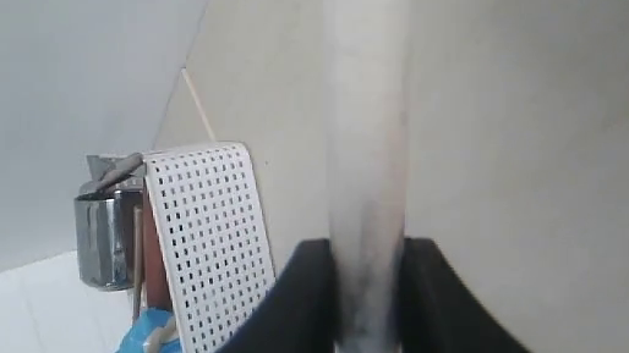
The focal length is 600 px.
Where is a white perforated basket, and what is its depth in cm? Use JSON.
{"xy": [203, 193], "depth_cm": 48.8}
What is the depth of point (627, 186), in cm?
24.7
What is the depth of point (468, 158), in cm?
31.6
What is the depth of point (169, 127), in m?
0.671
